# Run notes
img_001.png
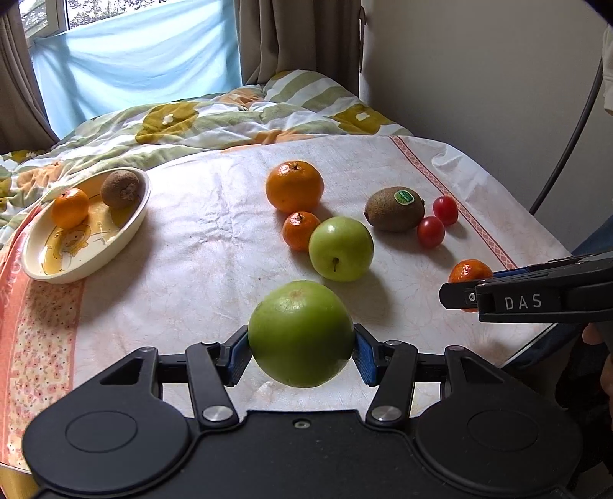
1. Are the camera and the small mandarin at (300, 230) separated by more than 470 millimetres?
no
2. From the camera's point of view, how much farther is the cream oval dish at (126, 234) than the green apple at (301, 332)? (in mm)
132 millimetres
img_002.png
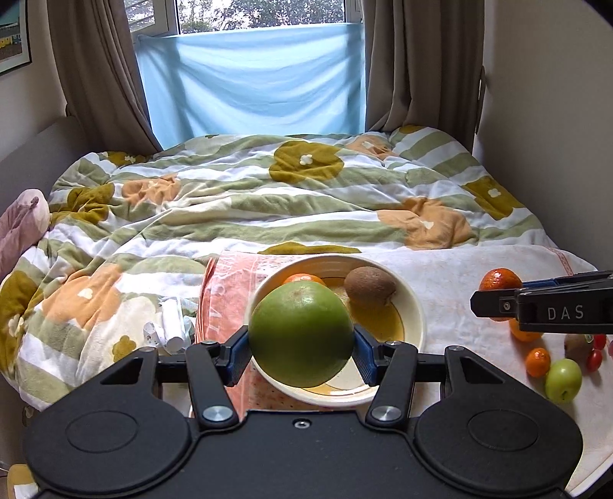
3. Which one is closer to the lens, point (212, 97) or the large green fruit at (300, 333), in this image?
the large green fruit at (300, 333)
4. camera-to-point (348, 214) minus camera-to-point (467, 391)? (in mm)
690 millimetres
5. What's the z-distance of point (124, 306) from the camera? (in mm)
589 millimetres
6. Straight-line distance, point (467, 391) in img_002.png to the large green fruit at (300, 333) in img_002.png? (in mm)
68 millimetres
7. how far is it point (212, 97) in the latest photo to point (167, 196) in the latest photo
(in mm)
738 millimetres
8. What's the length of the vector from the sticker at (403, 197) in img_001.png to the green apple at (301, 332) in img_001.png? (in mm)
210 millimetres
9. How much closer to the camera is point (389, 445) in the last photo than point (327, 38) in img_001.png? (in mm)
1027 millimetres
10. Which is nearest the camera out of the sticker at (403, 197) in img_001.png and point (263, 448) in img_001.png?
point (263, 448) in img_001.png
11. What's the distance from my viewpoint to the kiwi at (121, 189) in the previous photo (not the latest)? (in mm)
283 millimetres
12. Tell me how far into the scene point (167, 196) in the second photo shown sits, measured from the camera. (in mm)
871 millimetres
